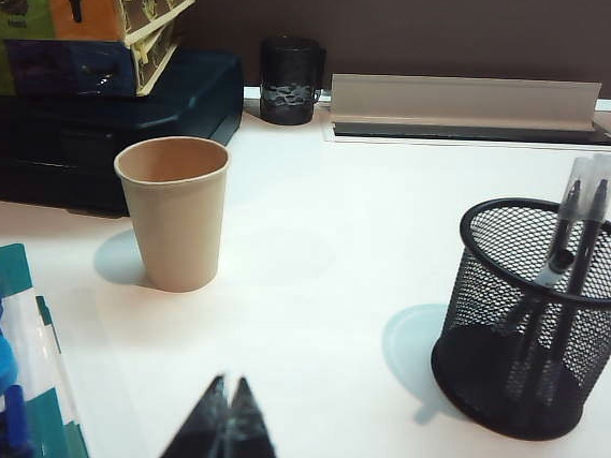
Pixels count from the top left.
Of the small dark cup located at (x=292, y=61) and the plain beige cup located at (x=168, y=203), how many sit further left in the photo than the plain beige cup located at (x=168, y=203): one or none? None
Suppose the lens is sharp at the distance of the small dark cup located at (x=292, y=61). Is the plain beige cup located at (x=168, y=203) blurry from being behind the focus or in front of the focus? In front of the focus
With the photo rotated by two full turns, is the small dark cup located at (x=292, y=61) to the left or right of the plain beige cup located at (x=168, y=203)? Right
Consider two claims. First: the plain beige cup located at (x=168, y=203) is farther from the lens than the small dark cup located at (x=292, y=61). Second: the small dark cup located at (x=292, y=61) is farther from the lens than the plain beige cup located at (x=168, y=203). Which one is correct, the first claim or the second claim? The second claim
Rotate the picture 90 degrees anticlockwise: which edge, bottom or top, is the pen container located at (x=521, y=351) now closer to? Top
